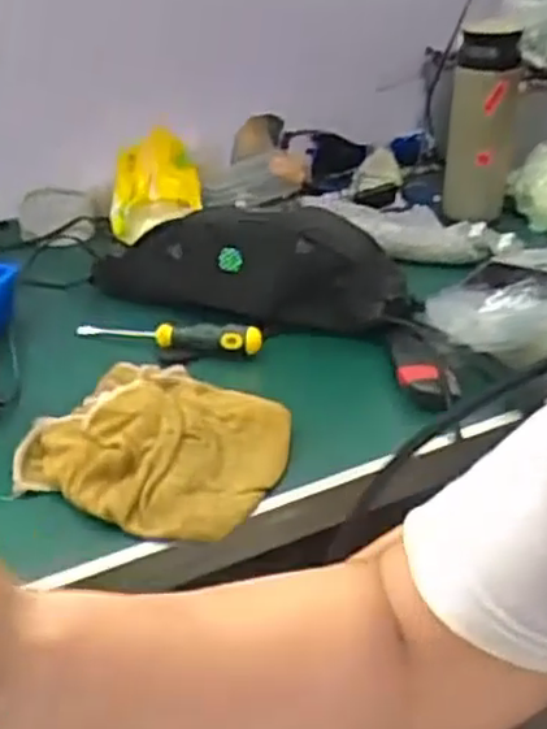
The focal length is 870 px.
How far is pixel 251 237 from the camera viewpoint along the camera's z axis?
746mm

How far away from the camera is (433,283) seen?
879 millimetres

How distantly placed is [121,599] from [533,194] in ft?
2.769

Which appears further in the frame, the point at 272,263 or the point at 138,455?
the point at 272,263

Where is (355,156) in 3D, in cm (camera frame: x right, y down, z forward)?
(10.8, -27.6, 116.8)

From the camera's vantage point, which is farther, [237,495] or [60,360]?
[60,360]

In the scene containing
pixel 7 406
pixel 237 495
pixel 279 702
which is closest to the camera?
pixel 279 702

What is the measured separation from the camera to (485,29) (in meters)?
0.961

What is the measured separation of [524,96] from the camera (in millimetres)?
1018

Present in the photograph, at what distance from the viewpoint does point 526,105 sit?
39.95 inches

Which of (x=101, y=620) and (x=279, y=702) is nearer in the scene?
(x=101, y=620)

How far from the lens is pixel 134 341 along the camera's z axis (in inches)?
29.21

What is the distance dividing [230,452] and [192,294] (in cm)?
23.7

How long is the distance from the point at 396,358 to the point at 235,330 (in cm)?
13.1

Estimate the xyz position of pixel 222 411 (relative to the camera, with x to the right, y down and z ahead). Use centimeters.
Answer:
(-3.6, 3.3, 61.2)

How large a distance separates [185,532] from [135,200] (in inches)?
19.18

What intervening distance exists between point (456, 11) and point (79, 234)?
3.385 feet

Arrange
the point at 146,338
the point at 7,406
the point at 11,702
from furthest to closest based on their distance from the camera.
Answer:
the point at 146,338 > the point at 7,406 > the point at 11,702

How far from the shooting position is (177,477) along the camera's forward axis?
53.8 cm

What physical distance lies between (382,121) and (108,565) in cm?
90.3

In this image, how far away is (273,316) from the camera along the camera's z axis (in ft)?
2.490

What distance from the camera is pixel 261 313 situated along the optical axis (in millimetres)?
762

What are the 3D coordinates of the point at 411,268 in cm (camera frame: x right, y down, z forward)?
(13.7, -9.6, 88.2)
